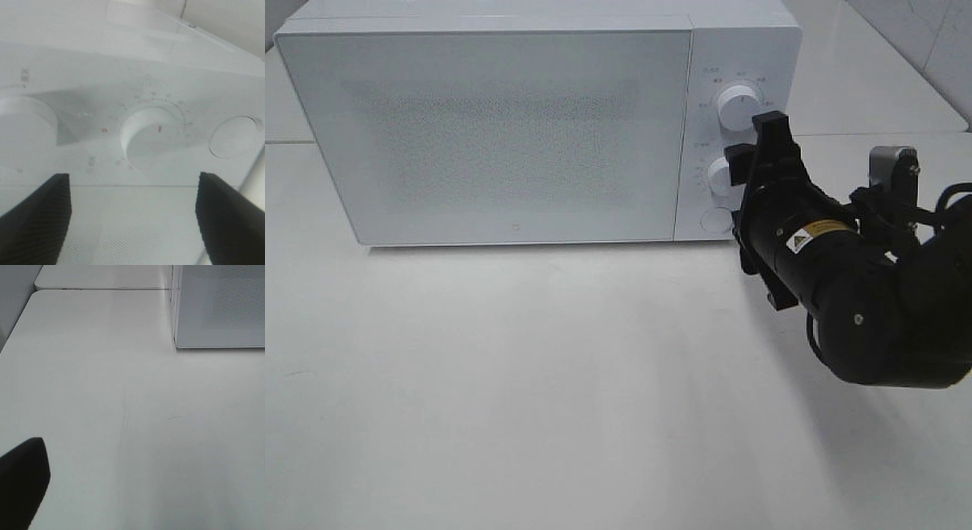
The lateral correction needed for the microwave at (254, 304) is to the right.
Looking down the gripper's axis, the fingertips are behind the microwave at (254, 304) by 38 centimeters.
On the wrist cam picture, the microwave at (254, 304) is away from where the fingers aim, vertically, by 4 centimeters up.
